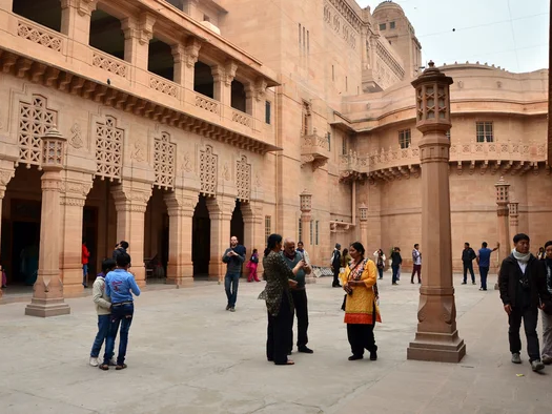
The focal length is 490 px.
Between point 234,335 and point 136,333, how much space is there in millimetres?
1713

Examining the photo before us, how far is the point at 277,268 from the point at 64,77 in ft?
35.3

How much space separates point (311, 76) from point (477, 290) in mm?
15823

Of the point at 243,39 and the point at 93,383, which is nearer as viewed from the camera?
the point at 93,383

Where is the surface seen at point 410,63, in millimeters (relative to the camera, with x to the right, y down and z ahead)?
(14425, -15400, 53065)

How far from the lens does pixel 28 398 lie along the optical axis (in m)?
4.75

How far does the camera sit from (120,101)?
1605cm

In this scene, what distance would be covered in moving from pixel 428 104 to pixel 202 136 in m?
13.8

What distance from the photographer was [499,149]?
28.2 meters

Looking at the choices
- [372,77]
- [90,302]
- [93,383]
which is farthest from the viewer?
[372,77]

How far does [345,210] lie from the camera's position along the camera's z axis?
33106 millimetres

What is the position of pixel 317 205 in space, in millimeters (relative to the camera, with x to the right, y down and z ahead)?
(2376, -91, 28590)

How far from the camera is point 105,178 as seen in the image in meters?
16.8

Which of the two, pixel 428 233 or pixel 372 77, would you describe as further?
pixel 372 77

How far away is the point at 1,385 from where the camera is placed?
5188 millimetres

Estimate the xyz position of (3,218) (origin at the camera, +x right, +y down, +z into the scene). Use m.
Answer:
(-9.50, 0.39, 16.86)

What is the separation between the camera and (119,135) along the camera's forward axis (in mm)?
16333

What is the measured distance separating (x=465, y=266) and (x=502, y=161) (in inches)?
435

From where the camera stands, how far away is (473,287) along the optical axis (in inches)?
757

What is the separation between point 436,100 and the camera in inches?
282

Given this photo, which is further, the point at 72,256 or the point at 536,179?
the point at 536,179

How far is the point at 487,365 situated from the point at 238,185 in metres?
16.8

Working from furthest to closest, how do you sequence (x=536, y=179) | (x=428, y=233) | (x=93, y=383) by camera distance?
(x=536, y=179) > (x=428, y=233) > (x=93, y=383)
